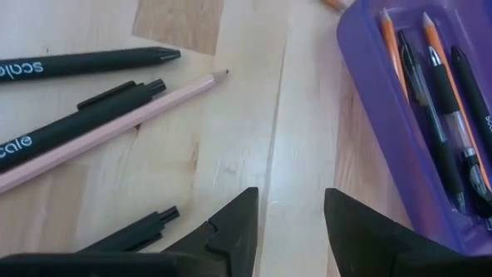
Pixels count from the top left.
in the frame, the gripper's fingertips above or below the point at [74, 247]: Above.
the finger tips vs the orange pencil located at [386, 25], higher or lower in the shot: Lower.
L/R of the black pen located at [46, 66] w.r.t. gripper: Left.
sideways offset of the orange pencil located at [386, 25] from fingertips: 3.1 inches to the right.
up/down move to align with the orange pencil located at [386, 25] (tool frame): 2.9 inches up.
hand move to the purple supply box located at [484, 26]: 6.5 inches to the right, 3.0 inches up, 5.6 inches forward.
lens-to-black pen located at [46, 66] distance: 5.0 inches.
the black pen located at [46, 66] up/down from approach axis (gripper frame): 1.9 inches up.
